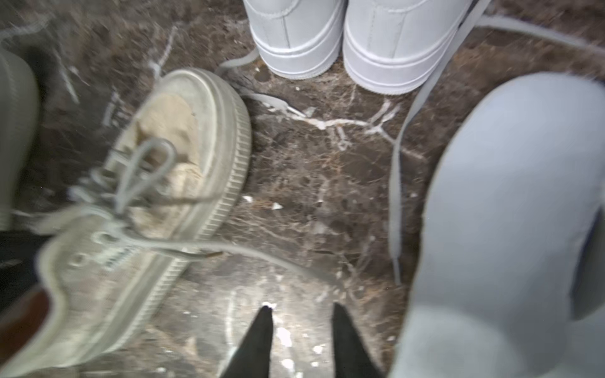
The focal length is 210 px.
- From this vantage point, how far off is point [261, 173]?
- About 7.6 inches.
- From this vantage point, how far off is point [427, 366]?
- About 5.4 inches.
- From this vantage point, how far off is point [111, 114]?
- About 9.3 inches.
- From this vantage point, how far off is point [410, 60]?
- About 5.4 inches.
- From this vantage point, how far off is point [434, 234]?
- About 5.8 inches.
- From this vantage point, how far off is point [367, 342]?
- About 6.4 inches.
